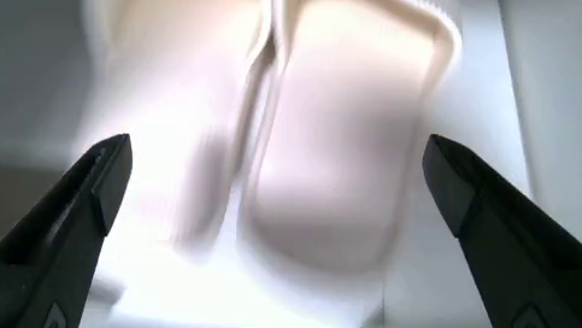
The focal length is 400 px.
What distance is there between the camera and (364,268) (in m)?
0.154

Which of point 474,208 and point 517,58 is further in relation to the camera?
point 517,58

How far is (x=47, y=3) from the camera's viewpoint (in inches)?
7.97

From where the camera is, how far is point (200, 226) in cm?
15.5

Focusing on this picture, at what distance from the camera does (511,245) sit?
0.088 meters

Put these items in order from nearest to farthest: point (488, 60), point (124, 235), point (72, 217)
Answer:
point (72, 217) → point (124, 235) → point (488, 60)

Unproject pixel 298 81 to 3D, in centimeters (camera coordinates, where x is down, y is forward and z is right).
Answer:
(-3.8, 18.3, 0.3)

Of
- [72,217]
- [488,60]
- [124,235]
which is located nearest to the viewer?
[72,217]

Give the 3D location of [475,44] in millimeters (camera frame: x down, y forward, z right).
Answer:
(-62, 211, 94)

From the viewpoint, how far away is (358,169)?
170 mm

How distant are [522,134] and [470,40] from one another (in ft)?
0.179

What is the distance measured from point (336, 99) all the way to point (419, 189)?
0.054 meters

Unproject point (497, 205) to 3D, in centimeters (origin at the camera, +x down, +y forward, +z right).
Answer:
(1.0, 9.4, 4.7)

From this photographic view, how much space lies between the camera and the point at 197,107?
0.570 ft

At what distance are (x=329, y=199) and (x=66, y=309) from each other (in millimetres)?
106

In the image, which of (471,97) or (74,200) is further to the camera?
(471,97)

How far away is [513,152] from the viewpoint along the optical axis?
0.193m

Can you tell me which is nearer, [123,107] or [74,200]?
[74,200]

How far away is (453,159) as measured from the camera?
11.5 cm

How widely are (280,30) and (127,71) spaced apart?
0.240ft

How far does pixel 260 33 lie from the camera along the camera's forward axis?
0.608 ft

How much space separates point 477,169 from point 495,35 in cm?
14.0
